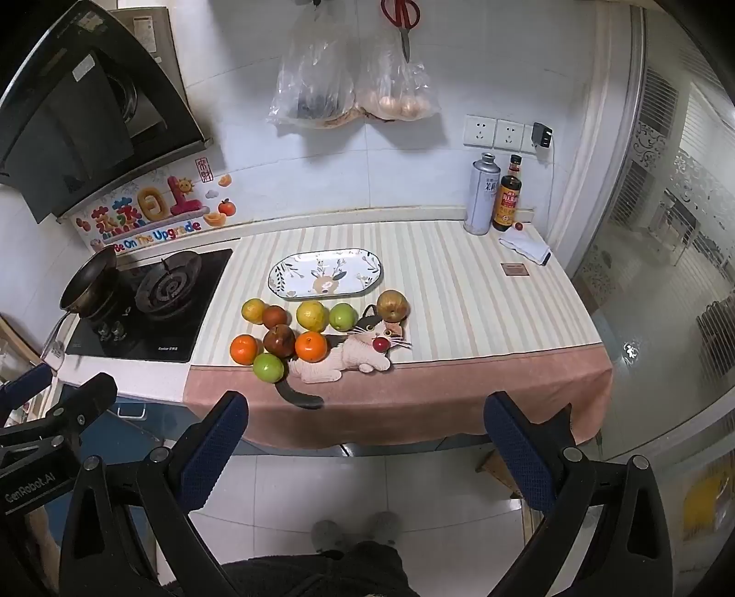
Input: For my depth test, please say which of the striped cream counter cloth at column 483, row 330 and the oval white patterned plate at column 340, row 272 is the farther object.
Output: oval white patterned plate
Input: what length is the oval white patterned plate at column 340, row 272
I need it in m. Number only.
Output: 0.285
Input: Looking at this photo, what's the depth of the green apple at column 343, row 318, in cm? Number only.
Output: 58.0
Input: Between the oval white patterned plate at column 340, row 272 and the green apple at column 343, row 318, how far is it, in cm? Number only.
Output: 17.1
